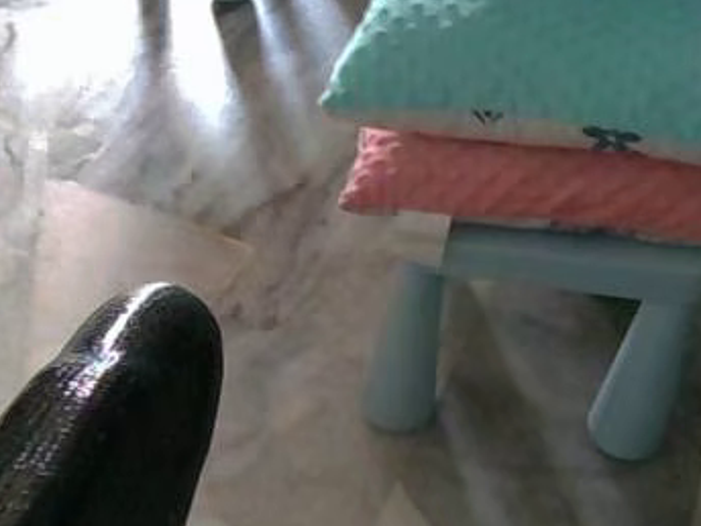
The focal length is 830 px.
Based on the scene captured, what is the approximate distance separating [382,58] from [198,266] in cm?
54.5

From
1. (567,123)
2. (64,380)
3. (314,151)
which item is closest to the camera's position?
(64,380)

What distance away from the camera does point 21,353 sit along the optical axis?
3.501ft

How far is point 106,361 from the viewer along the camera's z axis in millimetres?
81

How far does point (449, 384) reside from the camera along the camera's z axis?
1024mm

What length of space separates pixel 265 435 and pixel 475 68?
1.657 feet

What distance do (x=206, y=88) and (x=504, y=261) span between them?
33.69 inches

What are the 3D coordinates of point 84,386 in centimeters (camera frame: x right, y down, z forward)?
(-2.4, 1.1, 7.6)

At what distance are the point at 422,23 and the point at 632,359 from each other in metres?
0.415

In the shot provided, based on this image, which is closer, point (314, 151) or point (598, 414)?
point (598, 414)

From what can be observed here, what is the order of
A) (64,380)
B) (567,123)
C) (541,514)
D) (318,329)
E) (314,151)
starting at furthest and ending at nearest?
(314,151), (318,329), (541,514), (567,123), (64,380)

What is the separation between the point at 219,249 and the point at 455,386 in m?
0.396

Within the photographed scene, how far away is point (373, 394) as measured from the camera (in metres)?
0.954

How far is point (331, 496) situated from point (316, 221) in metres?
0.446

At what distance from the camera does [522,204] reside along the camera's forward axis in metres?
0.735

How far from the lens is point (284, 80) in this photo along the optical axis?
1.486 m

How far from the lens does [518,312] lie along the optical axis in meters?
1.106

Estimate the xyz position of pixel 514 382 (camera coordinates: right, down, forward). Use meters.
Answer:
(0.206, 0.150, 1.025)

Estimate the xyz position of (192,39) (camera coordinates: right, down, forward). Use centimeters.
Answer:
(-29.0, -41.3, 157.7)

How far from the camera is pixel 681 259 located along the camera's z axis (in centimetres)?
74.6

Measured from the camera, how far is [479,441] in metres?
0.967

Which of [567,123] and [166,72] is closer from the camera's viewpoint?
[567,123]

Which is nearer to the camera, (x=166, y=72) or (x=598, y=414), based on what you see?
(x=598, y=414)
